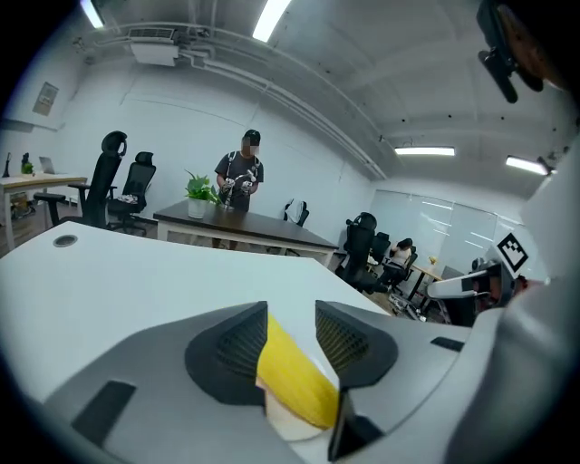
1. Of the two, the plant at (199,189) and the surface at (374,263), which one is farther back?
A) the plant at (199,189) B) the surface at (374,263)
B) the surface at (374,263)
2. Identify whichever of the surface at (230,175) and the surface at (288,211) lies farther from the camera.
A) the surface at (288,211) B) the surface at (230,175)
A) the surface at (288,211)
3. Is the surface at (237,123) nearer the camera than the surface at (287,313), or is it the reverse?
A) the surface at (287,313) B) the surface at (237,123)
A) the surface at (287,313)
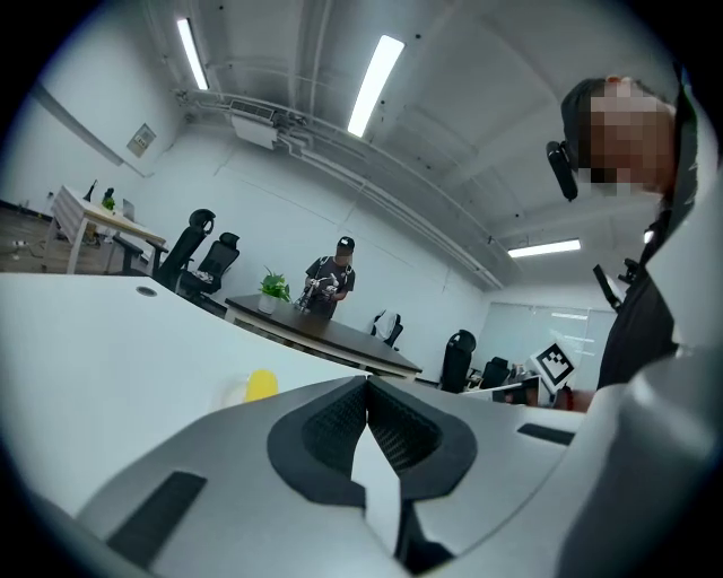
4. Of the two, the corn cob at (261,385) and the surface at (386,134), which one is farther back?
A) the corn cob at (261,385) B) the surface at (386,134)
B) the surface at (386,134)
5. Identify whichever of the surface at (289,355) and the surface at (484,355) lies farther from the camera.
A) the surface at (289,355) B) the surface at (484,355)
B) the surface at (484,355)
6. Is the surface at (421,377) nearer the camera than the surface at (498,185), or is it the reverse?
A) the surface at (421,377) B) the surface at (498,185)
B) the surface at (498,185)
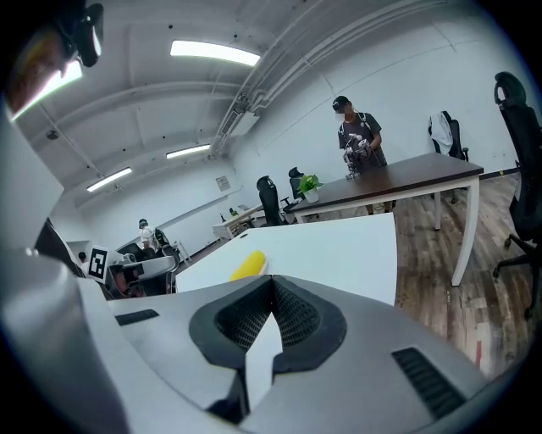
7. Of the two, the person at (356,136) and the corn cob at (248,265), which one is farther back?
A) the corn cob B) the person
B) the person
8. Identify whichever of the surface at (216,266) and the surface at (354,129) lies farther from the camera.
A) the surface at (354,129) B) the surface at (216,266)
A) the surface at (354,129)
9. Is the surface at (180,223) nearer the camera than the surface at (295,208), or is it the reverse?
A) the surface at (180,223) B) the surface at (295,208)
B) the surface at (295,208)
